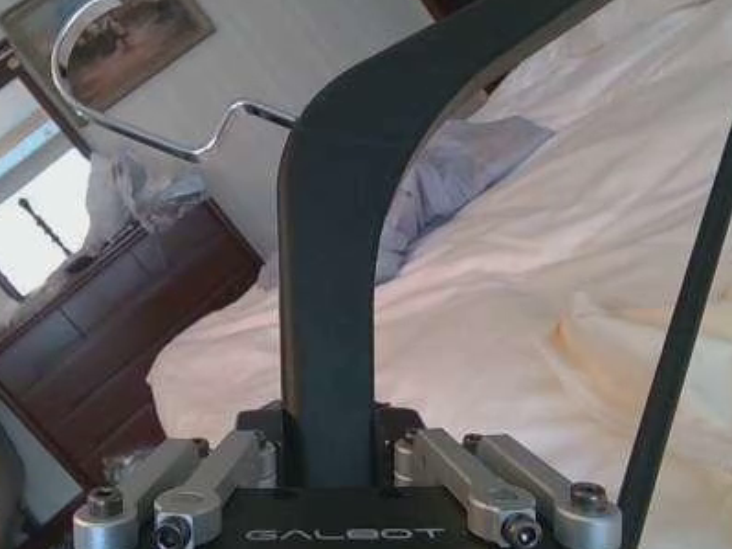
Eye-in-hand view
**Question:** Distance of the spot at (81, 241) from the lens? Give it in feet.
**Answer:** ~10.3 ft.

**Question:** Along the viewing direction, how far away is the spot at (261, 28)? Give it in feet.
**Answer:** ~11.4 ft.

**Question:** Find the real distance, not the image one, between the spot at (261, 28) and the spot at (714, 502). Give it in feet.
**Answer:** ~11.4 ft.

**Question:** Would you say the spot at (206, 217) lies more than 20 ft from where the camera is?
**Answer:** No.

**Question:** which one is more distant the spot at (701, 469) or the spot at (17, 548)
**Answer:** The spot at (17, 548).

